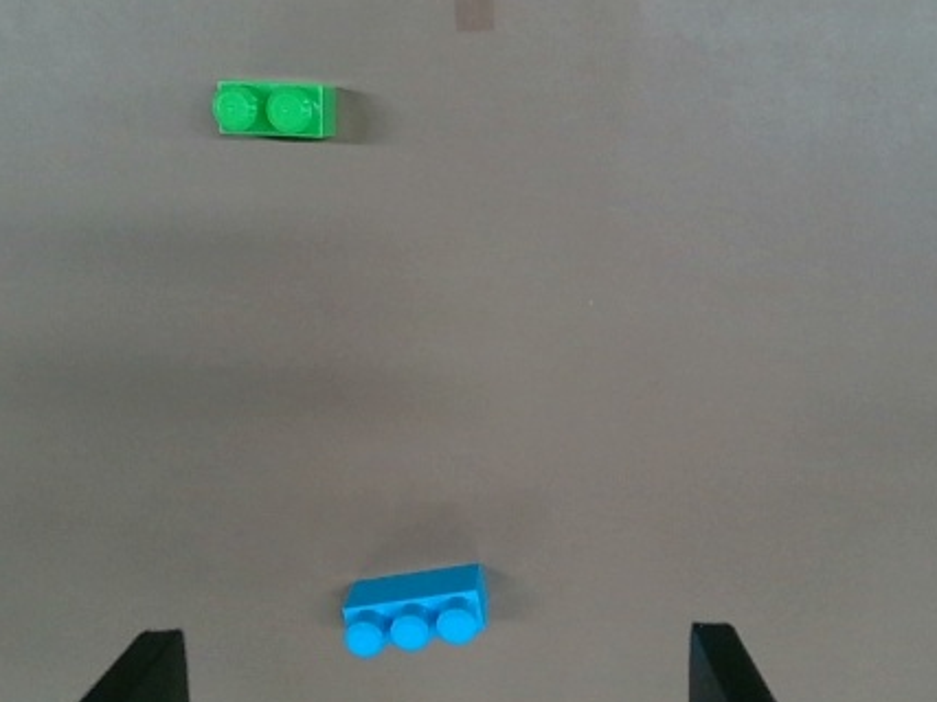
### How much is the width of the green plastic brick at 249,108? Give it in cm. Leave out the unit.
3.2

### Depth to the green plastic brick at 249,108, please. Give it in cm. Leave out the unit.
49.4

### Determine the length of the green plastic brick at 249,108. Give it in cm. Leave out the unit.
7.1

